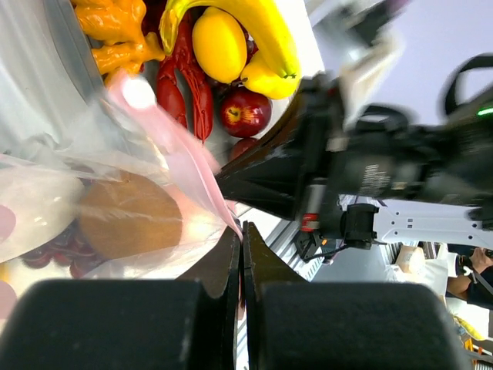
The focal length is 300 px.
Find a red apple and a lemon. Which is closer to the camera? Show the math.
Red apple: at (245, 111), depth ≈ 42.8 cm
Lemon: at (219, 45), depth ≈ 36.5 cm
Compare the depths: 36.5 < 42.8
Answer: lemon
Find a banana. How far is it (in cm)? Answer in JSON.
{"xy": [266, 38], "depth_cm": 34.9}
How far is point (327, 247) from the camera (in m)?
0.689
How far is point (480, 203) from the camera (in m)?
0.203
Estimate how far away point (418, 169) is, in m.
0.196
